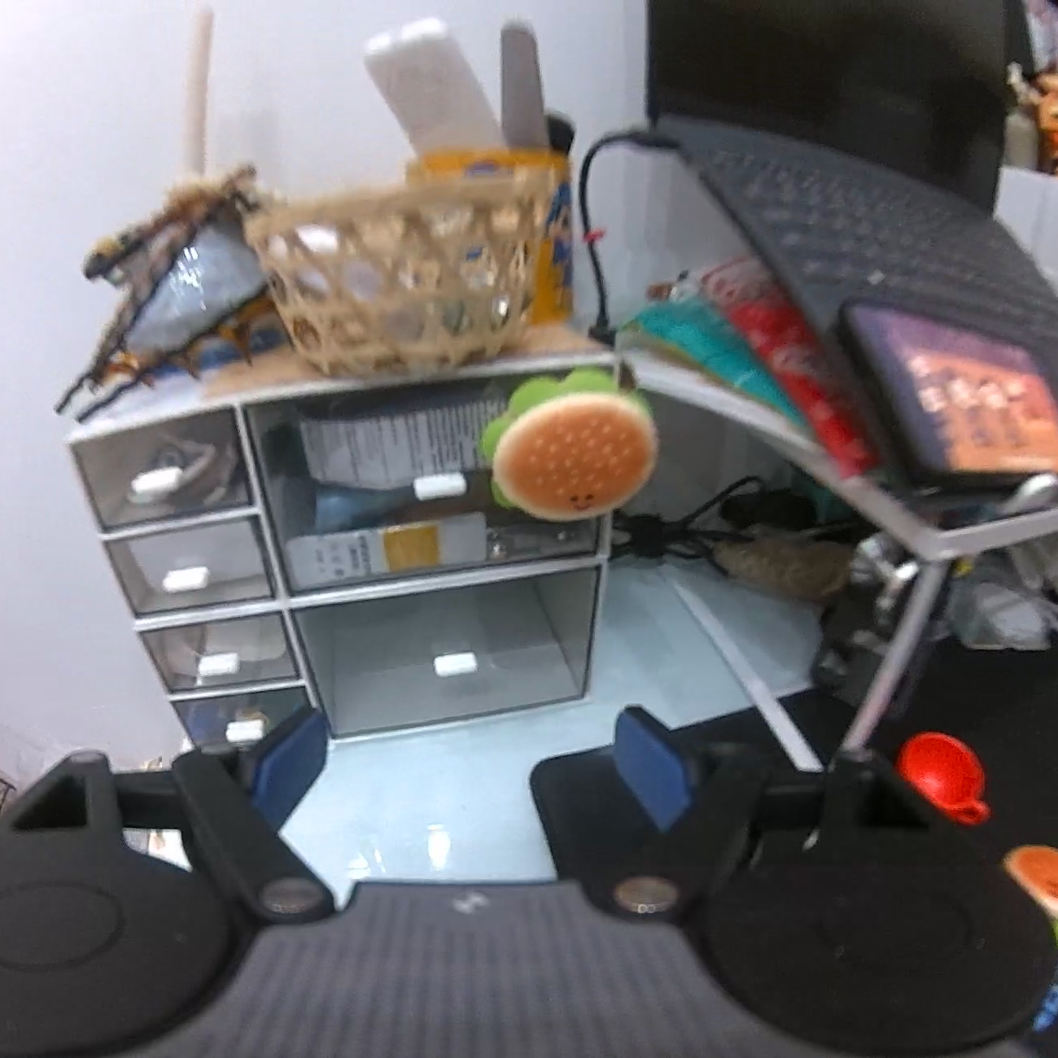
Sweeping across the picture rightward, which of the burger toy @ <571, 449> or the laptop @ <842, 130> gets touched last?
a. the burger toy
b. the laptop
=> b
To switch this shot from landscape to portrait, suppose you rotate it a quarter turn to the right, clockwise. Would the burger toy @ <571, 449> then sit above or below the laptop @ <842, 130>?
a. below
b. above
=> b
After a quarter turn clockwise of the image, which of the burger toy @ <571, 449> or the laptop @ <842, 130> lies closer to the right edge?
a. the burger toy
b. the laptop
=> b
